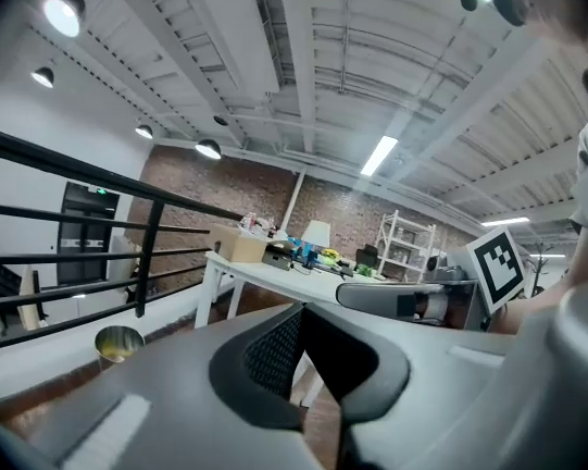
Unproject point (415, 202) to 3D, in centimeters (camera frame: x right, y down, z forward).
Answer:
(296.0, -75.0, 339.3)

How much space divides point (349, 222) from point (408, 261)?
1.67m

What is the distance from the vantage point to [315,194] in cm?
373.1

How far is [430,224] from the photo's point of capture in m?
3.36

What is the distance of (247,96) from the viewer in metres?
2.32

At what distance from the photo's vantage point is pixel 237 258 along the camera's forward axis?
2.595ft

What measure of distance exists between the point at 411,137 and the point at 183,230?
325.8 centimetres

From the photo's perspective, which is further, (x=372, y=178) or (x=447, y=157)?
(x=372, y=178)

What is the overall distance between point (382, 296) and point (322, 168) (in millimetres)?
3966

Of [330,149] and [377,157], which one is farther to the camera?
[330,149]

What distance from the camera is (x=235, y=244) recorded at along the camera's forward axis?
0.76 m

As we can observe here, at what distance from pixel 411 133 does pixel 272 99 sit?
235.3 centimetres

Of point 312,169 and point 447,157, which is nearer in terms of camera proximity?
point 447,157

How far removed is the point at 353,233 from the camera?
360.0cm

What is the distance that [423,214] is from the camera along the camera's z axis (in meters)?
3.39

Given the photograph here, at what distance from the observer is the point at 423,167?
2.60 metres

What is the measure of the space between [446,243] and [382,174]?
2418 mm

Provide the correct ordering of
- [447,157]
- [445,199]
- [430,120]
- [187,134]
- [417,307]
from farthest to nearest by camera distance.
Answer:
[187,134] > [445,199] > [447,157] > [430,120] > [417,307]

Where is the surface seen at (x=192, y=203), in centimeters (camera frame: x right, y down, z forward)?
(-74.9, -22.1, 110.0)

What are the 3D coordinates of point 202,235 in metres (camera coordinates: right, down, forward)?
(-2.399, 0.035, 4.035)

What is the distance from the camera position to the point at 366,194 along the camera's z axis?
3582 millimetres

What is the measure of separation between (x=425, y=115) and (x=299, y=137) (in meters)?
2.45

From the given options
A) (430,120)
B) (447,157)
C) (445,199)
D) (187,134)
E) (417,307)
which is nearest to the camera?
(417,307)
